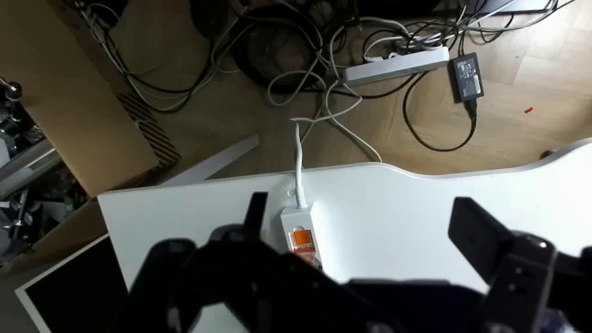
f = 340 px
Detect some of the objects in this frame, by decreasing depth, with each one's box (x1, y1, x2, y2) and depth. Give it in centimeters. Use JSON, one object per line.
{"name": "black cable", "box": [402, 72, 477, 152], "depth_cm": 105.9}
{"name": "black power adapter", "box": [451, 52, 484, 102], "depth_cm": 102.9}
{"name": "white power strip", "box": [344, 47, 450, 86], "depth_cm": 102.1}
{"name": "white cable", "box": [363, 32, 442, 62], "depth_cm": 101.1}
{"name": "cardboard box", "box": [0, 0, 166, 278], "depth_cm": 95.2}
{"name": "white cable", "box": [295, 122, 308, 208], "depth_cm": 47.6}

